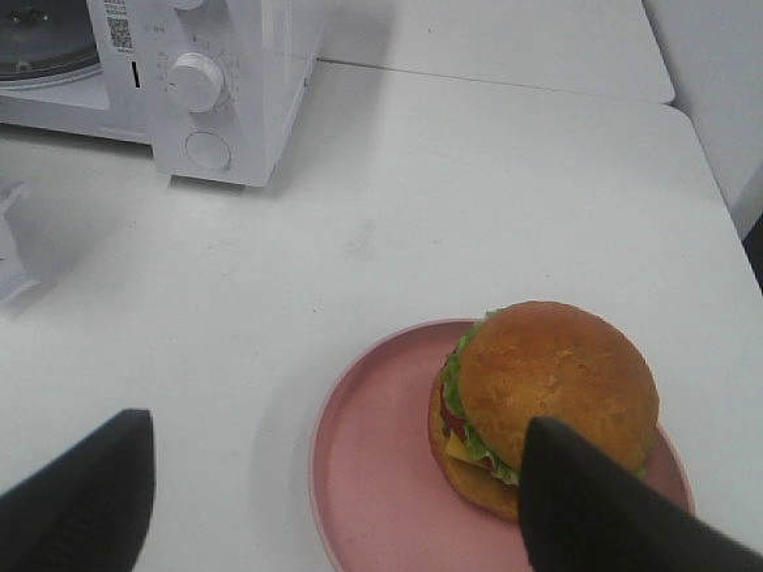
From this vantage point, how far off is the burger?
About 289 millimeters
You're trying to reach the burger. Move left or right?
Right
